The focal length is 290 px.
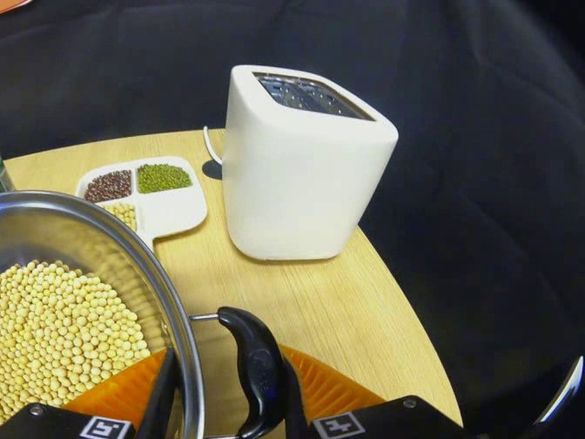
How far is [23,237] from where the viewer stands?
0.465 feet

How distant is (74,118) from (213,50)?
0.32m

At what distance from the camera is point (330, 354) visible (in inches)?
8.30

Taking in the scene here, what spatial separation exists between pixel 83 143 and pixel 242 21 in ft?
1.43

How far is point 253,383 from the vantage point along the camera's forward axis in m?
0.10

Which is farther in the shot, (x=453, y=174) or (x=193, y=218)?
(x=453, y=174)

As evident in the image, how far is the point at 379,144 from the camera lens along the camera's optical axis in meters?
0.20

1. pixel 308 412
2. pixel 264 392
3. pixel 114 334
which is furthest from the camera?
pixel 114 334

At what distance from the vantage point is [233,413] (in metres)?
0.15

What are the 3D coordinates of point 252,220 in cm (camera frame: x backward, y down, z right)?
(-23.4, 0.1, -3.3)

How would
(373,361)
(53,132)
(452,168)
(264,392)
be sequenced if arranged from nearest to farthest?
(264,392), (373,361), (53,132), (452,168)

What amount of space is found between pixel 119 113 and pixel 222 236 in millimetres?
398

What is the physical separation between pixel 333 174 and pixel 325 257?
0.351 feet

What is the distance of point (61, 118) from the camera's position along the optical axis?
0.37 m

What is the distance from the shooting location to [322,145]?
0.19 m

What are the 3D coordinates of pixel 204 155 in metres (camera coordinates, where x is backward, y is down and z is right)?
(-0.415, -0.117, -0.136)

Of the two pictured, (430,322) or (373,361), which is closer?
(373,361)

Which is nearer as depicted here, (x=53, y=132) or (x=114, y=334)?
(x=114, y=334)

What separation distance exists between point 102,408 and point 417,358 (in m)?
0.26

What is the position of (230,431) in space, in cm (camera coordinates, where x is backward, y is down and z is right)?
(-13.8, 16.8, -3.0)

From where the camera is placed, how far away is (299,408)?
78 mm

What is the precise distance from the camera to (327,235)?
25.5 cm

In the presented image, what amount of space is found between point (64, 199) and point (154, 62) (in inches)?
16.73
